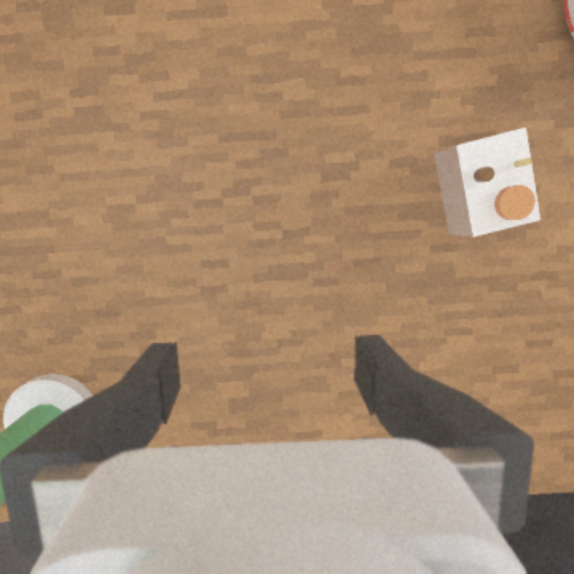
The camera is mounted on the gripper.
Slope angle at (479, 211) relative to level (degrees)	1 deg
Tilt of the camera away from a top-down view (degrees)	9 deg
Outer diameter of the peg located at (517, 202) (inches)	1 in
